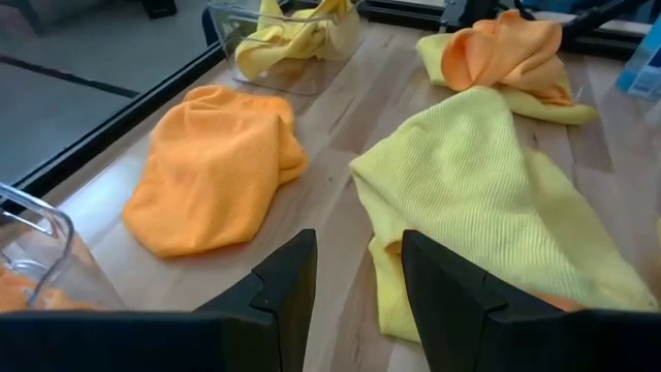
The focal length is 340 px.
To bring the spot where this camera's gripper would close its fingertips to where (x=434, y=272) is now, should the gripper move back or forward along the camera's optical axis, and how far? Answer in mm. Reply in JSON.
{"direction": "back", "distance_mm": 31}

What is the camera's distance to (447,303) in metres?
0.07

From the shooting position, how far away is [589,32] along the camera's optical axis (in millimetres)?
543

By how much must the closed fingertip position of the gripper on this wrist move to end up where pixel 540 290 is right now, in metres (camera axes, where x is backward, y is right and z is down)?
(-0.059, 0.096, 0.033)

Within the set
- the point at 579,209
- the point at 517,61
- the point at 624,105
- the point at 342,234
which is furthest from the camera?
the point at 624,105

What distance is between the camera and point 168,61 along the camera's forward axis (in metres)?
2.31

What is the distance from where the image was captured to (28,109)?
1899mm

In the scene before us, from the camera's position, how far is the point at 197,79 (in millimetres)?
490

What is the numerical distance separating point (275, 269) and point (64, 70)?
2892 millimetres

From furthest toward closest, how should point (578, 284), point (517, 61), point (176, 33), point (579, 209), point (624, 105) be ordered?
point (176, 33) → point (624, 105) → point (517, 61) → point (579, 209) → point (578, 284)

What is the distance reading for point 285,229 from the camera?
30.7cm

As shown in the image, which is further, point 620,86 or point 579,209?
point 620,86

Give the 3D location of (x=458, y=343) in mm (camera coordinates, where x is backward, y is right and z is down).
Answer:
(-69, 26, 32)

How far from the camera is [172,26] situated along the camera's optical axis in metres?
2.73

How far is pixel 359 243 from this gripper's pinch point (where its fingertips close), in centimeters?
19.1

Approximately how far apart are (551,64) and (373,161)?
1.042 feet

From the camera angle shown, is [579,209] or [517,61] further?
[517,61]

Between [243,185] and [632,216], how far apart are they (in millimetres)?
371

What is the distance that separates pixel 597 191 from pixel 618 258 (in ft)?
0.56

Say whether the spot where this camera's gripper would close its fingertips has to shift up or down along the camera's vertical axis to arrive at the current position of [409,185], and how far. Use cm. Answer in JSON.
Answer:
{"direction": "up", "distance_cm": 2.2}

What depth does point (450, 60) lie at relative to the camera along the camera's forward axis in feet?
1.43

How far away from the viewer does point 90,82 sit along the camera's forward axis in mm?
2111

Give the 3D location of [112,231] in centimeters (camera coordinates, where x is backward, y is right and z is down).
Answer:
(-30.5, -20.3, 3.9)

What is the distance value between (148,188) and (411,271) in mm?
314

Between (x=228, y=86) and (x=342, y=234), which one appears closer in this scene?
(x=342, y=234)

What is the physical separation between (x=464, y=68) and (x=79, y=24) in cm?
343.8

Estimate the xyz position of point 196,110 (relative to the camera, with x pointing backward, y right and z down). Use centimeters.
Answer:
(-36.4, -14.9, -8.7)
